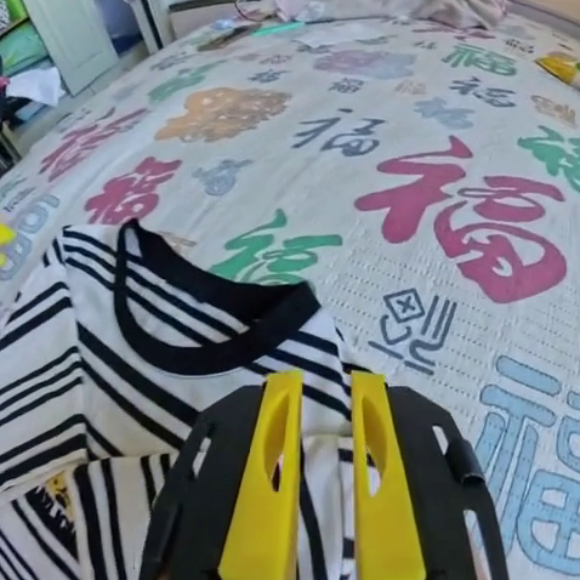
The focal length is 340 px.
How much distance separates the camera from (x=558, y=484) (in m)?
0.171

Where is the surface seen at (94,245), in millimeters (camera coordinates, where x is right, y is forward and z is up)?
(-245, 399, 67)

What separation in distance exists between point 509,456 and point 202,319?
0.277 meters

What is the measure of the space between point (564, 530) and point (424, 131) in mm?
482

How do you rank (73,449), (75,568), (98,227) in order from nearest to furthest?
(75,568) → (73,449) → (98,227)

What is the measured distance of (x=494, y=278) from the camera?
27.9 cm

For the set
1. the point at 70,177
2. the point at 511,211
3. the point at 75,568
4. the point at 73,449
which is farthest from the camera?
the point at 70,177

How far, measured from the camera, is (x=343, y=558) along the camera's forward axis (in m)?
0.170

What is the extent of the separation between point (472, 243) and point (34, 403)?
0.473 metres

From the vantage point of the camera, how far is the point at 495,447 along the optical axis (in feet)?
0.650

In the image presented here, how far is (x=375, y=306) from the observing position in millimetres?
279

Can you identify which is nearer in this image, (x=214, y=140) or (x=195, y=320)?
(x=195, y=320)

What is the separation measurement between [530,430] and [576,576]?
12.8cm

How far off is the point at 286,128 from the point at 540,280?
378 millimetres

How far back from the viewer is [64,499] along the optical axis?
0.225 metres

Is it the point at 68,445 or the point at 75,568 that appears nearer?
the point at 75,568

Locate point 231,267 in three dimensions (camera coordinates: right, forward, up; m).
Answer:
(-0.056, 0.328, 0.023)

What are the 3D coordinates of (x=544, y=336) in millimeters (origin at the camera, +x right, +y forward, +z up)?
(219, 241, -28)

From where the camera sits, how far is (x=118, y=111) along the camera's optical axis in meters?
0.682

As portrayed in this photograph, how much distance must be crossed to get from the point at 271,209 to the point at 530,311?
27.5 cm

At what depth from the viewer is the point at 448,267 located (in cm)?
29.2

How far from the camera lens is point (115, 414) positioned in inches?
10.35

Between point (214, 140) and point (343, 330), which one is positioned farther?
point (214, 140)
